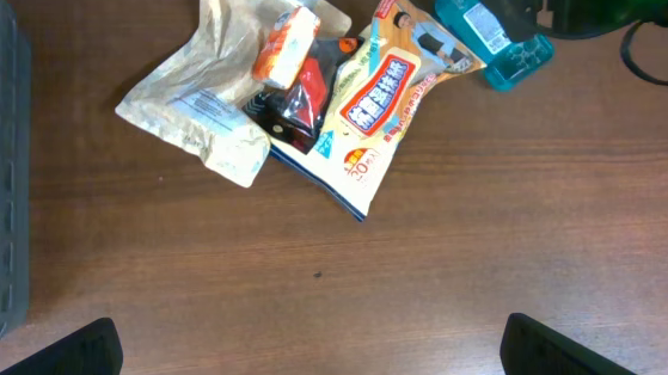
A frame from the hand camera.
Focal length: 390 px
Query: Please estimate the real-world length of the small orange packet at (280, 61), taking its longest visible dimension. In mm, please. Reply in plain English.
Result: I make the small orange packet at (280, 61) about 80 millimeters.
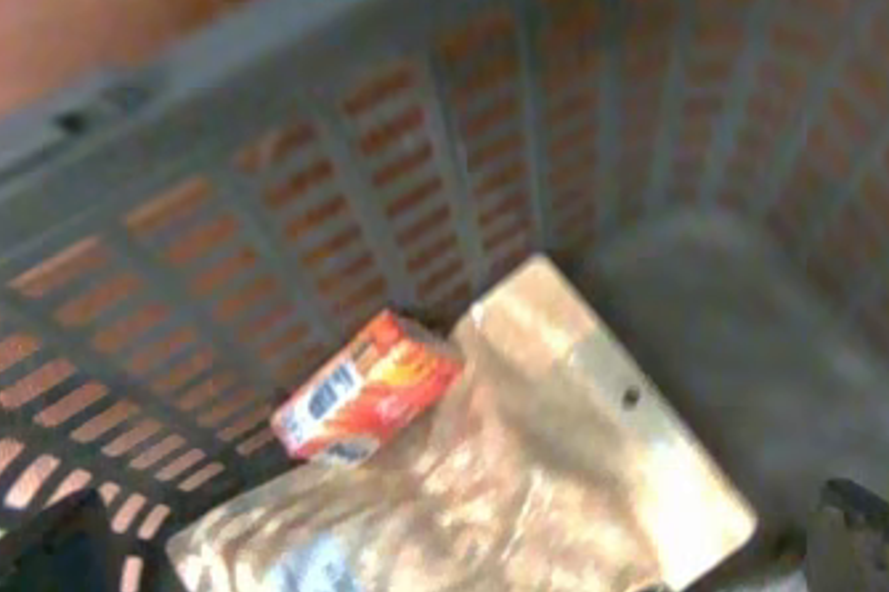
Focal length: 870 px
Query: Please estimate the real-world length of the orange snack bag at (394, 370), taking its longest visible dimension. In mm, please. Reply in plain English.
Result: I make the orange snack bag at (394, 370) about 77 millimeters.
